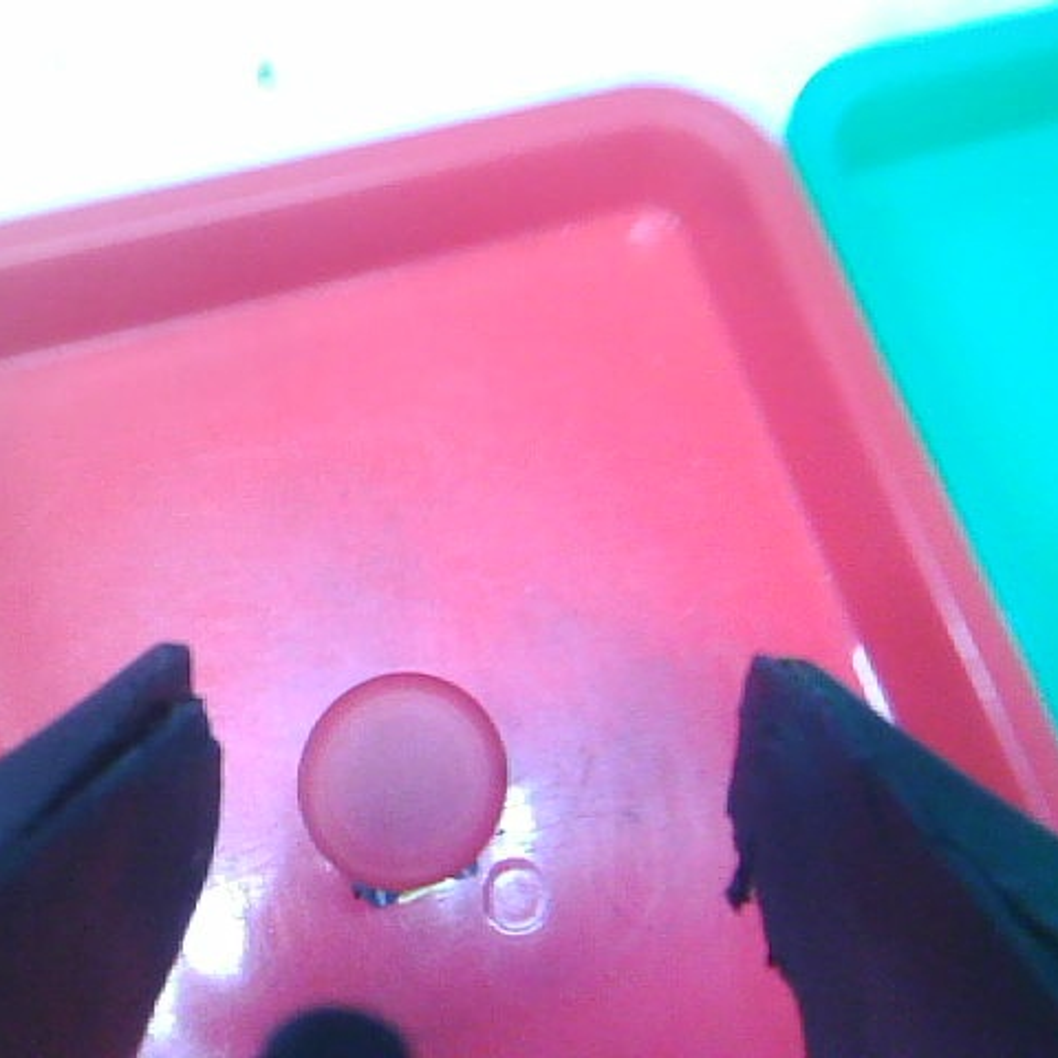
From the viewpoint of this photo, the red cap is 19.3 centimetres away.
From the image, the width of the red cap is estimated at 3.7 centimetres.
